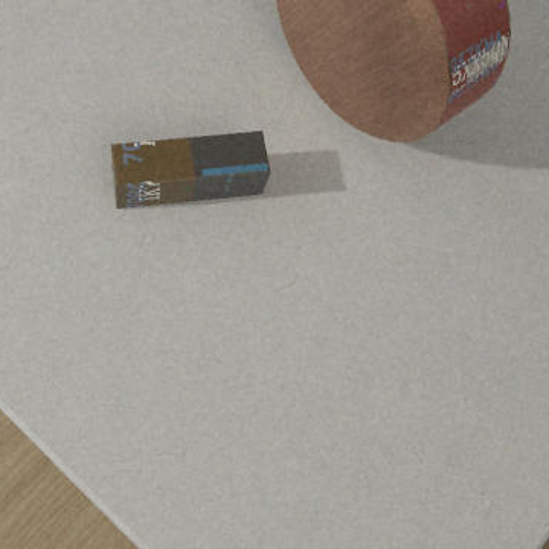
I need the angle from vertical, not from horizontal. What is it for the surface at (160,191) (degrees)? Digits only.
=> 0
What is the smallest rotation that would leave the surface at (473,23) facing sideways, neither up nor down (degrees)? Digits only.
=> 46
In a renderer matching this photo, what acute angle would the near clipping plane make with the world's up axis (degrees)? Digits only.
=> 69
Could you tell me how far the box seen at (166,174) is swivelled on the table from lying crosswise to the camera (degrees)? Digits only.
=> 10
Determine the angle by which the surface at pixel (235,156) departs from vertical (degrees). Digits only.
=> 90
